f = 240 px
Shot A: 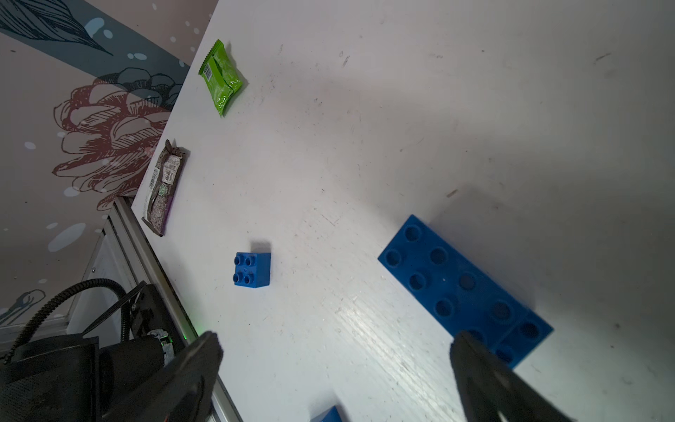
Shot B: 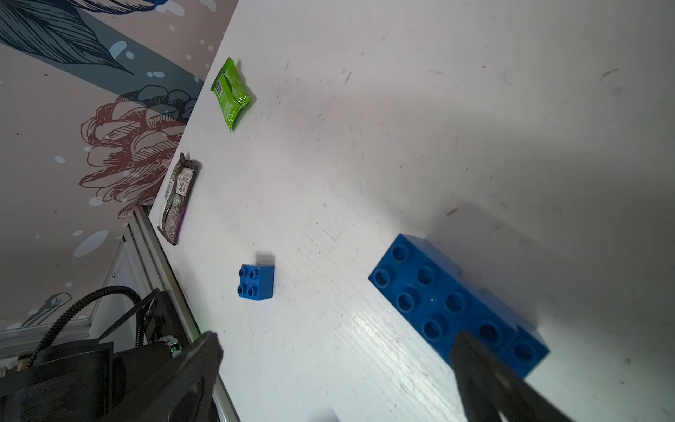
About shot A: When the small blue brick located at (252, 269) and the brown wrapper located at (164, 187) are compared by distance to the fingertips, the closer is the small blue brick.
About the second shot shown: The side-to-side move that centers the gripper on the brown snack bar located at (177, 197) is 24.6 cm left.
